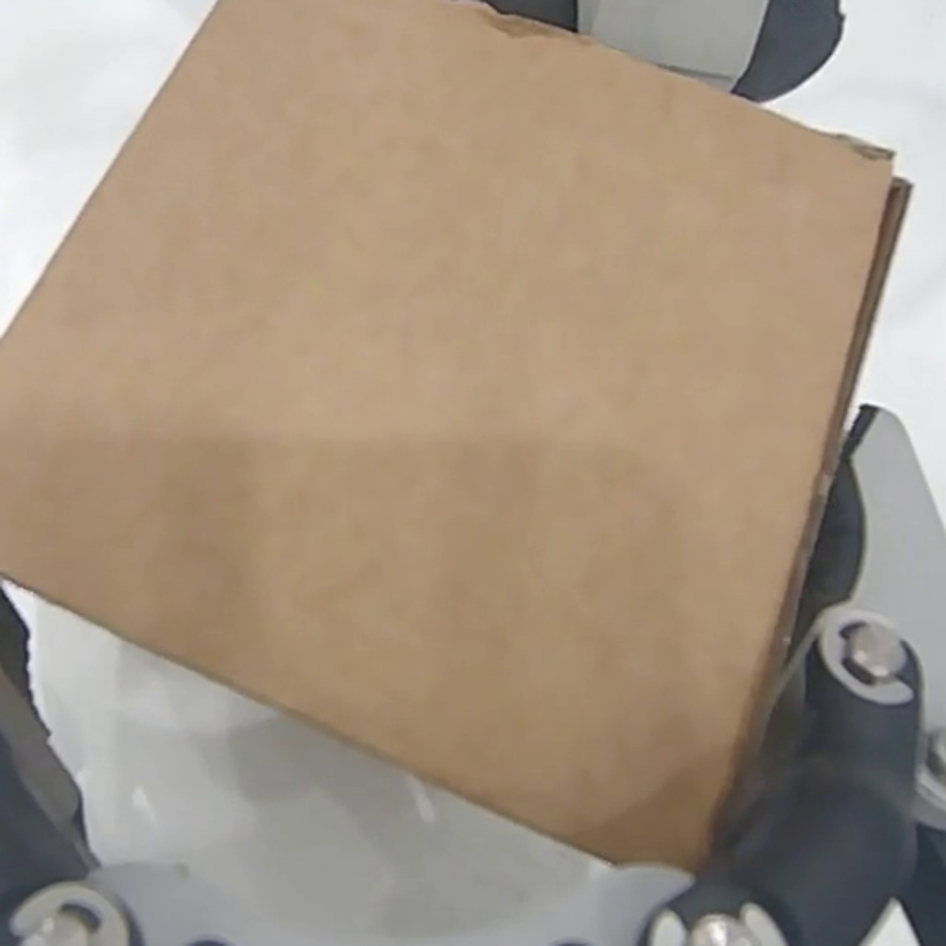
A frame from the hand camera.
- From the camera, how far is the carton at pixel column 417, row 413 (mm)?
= 85
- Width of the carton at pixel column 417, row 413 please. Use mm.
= 82
